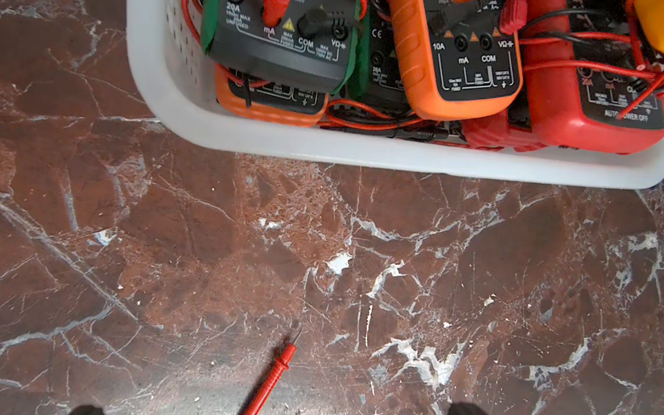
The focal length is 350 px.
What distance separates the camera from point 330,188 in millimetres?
285

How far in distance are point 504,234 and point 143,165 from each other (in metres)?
0.323

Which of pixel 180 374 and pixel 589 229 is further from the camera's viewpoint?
pixel 589 229

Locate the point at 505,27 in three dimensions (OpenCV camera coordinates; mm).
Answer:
(103, -102, 242)

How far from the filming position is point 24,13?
0.637 ft

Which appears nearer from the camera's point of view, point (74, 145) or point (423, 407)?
point (74, 145)

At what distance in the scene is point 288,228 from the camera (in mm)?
268

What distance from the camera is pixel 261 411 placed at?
0.834 feet

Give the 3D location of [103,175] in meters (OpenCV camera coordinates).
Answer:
(-0.150, -0.020, 0.211)

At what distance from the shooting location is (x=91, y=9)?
0.211m

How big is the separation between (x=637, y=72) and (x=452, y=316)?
0.663 ft

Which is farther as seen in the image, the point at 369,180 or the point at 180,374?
the point at 369,180

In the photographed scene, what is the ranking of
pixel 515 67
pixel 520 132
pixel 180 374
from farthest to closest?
pixel 520 132, pixel 515 67, pixel 180 374

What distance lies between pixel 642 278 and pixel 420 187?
0.310 metres

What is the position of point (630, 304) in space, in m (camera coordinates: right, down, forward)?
(0.319, 0.101, 0.443)

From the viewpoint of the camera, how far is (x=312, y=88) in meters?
0.197

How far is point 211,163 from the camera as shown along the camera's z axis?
9.57 inches

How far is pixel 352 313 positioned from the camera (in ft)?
0.953

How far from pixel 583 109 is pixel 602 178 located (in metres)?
0.045

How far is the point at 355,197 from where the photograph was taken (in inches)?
11.58

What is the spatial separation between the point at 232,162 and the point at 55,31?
0.134m

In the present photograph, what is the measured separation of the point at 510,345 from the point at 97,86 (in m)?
0.406

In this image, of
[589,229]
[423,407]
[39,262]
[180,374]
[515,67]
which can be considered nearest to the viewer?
[39,262]
